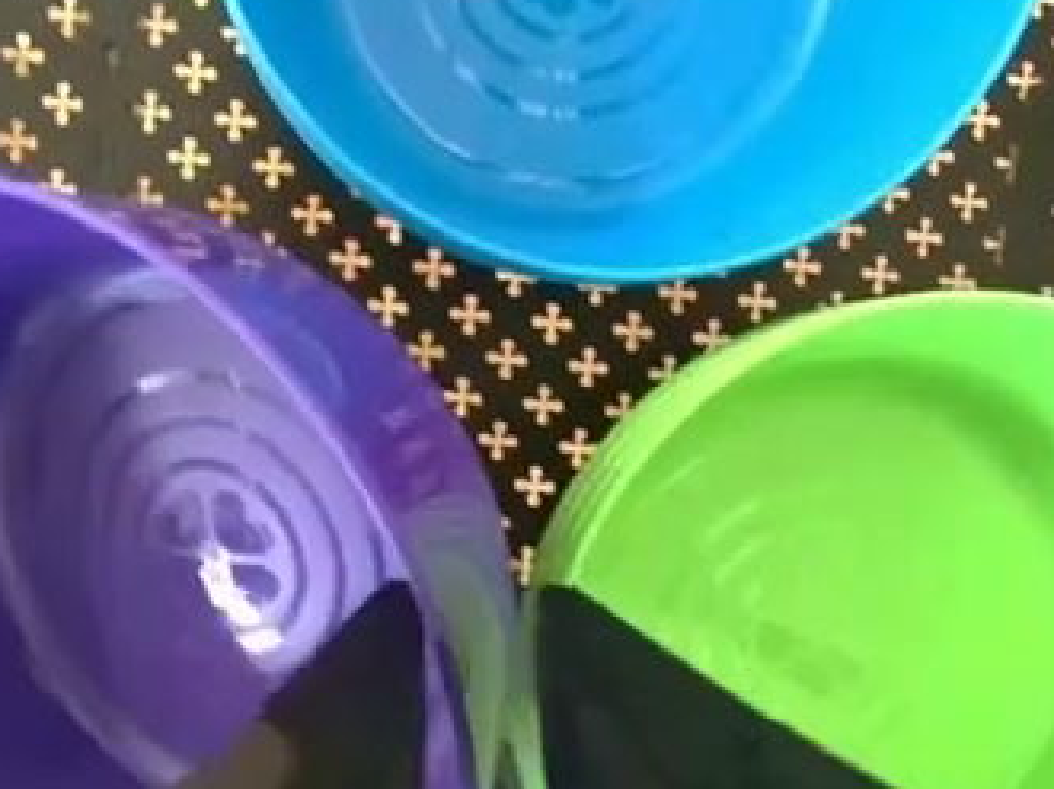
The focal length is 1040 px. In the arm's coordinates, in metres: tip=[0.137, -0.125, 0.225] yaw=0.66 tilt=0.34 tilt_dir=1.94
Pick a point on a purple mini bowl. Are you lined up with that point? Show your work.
Purple mini bowl: pixel (68, 451)
Going straight down, the gripper lands at: (362, 502)
Gap right in the image ≈ -0.053 m
Gap up in the image ≈ 0.020 m
Image right, in the arm's axes = (cos(yaw), sin(yaw)) = (cos(0.66), sin(0.66)) = (0.790, 0.613)
Image up, in the arm's axes = (-sin(yaw), cos(yaw)) = (-0.613, 0.790)
Move = gap right · image right + gap up · image up = -0.053 · (0.790, 0.613) + 0.020 · (-0.613, 0.790) = (-0.054, -0.017) m
Goal = tip + move = (0.137, -0.125) + (-0.054, -0.017) = (0.083, -0.142) m
Length of the move = √((-0.054)² + (-0.017)²) = 0.057 m
Lined up (within 0.02 m)? 0.057 ≥ 0.02, so no
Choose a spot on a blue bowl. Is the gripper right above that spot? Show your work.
Blue bowl: pixel (624, 68)
Going straight down, the gripper lands at: (362, 502)
Gap right in the image ≈ 0.043 m
Gap up in the image ≈ 0.092 m
Image right, in the arm's axes = (cos(yaw), sin(yaw)) = (cos(0.66), sin(0.66)) = (0.790, 0.613)
Image up, in the arm's axes = (-sin(yaw), cos(yaw)) = (-0.613, 0.790)
Move = gap right · image right + gap up · image up = 0.043 · (0.790, 0.613) + 0.092 · (-0.613, 0.790) = (-0.022, 0.099) m
Goal = tip + move = (0.137, -0.125) + (-0.022, 0.099) = (0.115, -0.026) m
Length of the move = √((-0.022)² + 0.099²) = 0.101 m
Lined up (within 0.02 m)? 0.101 ≥ 0.02, so no
